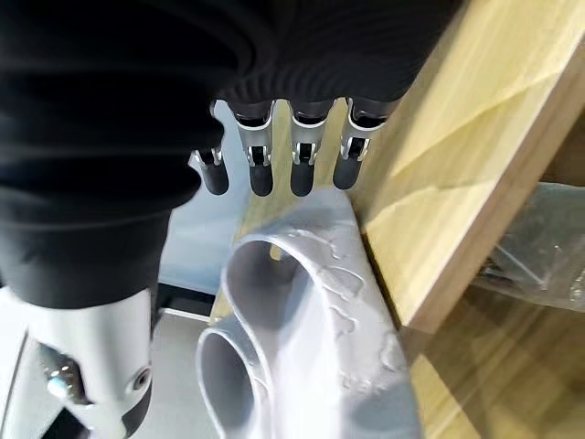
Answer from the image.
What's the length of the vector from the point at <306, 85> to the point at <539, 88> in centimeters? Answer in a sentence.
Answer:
The estimated distance from the point at <539, 88> to the point at <306, 85> is 8.0 centimetres.
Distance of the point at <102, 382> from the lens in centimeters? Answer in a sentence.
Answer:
In this image, the depth of the point at <102, 382> is roughly 7.5 centimetres.
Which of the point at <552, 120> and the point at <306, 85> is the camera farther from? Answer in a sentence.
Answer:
Out of the point at <552, 120> and the point at <306, 85>, the one further from the camera is the point at <552, 120>.
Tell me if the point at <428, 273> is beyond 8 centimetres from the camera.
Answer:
Yes.
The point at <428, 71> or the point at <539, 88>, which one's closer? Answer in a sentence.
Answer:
Out of the point at <539, 88> and the point at <428, 71>, closest to the camera is the point at <539, 88>.
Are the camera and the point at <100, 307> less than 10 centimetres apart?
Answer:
Yes.
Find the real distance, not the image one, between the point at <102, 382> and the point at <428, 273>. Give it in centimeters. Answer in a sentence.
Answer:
Measured in 3D, the distance from the point at <102, 382> to the point at <428, 273> is 11.1 centimetres.
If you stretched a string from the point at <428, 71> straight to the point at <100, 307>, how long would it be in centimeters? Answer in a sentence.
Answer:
The distance separating the point at <428, 71> and the point at <100, 307> is roughly 16.8 centimetres.
